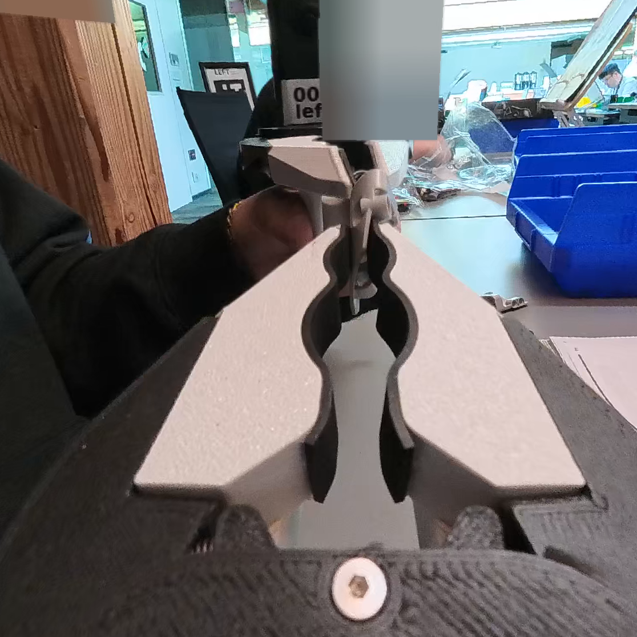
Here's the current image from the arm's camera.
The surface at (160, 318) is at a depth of thirteen inches.
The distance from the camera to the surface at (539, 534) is two inches.
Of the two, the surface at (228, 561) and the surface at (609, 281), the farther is the surface at (609, 281).
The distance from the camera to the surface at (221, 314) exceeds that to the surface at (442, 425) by one inch.
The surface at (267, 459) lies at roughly three inches from the camera.
